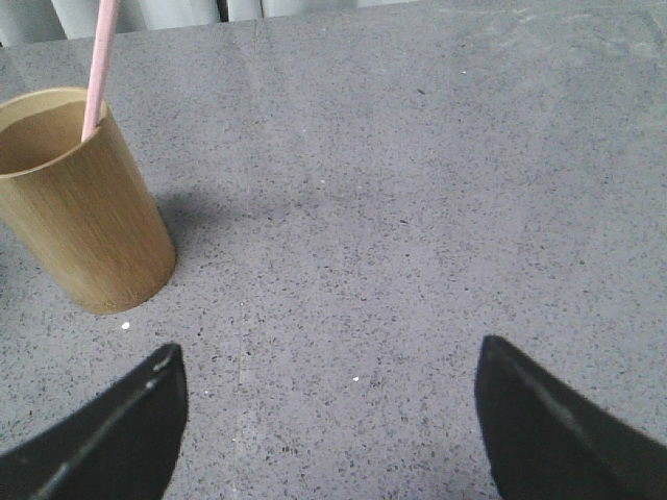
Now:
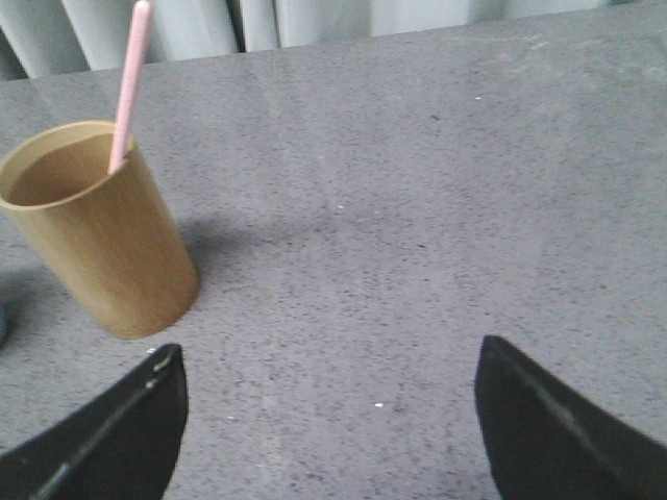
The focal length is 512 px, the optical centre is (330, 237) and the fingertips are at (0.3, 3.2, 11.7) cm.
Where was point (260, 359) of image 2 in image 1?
[237, 334]
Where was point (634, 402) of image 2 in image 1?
[607, 375]
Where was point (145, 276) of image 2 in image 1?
[120, 250]
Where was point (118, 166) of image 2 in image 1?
[90, 134]
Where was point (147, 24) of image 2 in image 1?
out of view
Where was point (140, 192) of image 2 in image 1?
[113, 162]
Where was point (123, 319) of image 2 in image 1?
[97, 294]
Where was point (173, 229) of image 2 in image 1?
[150, 203]
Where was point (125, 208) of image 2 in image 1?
[98, 180]
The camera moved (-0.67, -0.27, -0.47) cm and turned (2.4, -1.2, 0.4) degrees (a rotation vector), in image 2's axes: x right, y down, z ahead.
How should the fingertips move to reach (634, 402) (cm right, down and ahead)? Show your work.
Match in image 1: (607, 375)
Lens distortion: small
With the camera's turn undone = (607, 375) rotated by (-2.4, 1.2, -0.4) degrees = (626, 398)
Disparity in x = 626 - 634 = -8 px, too small to triangulate
Estimated depth ~ 29.6 cm
Right of the camera ~ 17.4 cm
Down from the camera ~ 9.4 cm
Offset = (right, down, depth) - fingertips = (17.4, 9.4, 29.6) - (0.3, 3.2, 11.7) = (17.1, 6.2, 17.9) cm
Between the fingers? no
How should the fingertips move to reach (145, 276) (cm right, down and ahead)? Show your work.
Match in image 1: (120, 250)
Lens distortion: small
With the camera's turn undone = (120, 250) rotated by (-2.4, 1.2, -0.4) degrees = (132, 273)
Disparity in x = 132 - 145 = -13 px
Pixels from centre = 132 - 330 = -198 px
Depth = (focal length * move right - pixels from centre * move ahead) / disparity = (512 * (-0.67) - (-198) * (-0.47)) / (-13) = (-343.04 - 93.06) / (-13) = -436.1 / (-13) = 33.5 cm
Right of the camera = (x - centre x) * depth / focal length = (145 - 330) * 33.5 / 512 = -12.1 cm
Down from the camera = (y - centre y) * depth / focal length = (276 - 237) * 33.5 / 512 = 2.6 cm
Offset = (right, down, depth) - fingertips = (-12.1, 2.6, 33.5) - (0.3, 3.2, 11.7) = (-12.4, -0.6, 21.8) cm
Between the fingers? no
